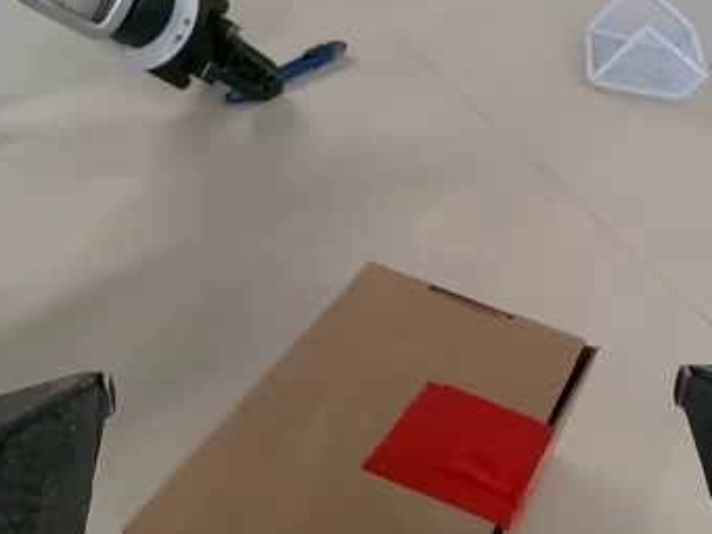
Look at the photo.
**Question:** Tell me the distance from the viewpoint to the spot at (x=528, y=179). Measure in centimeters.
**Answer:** 49.4 cm

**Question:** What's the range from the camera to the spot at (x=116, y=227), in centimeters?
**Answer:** 42.6 cm

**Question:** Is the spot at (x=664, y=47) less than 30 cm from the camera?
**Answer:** No

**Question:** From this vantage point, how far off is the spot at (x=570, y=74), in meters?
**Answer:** 0.620 m

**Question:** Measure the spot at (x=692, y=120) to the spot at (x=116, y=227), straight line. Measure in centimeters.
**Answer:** 39.7 cm

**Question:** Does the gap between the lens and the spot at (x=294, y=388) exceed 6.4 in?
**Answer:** Yes

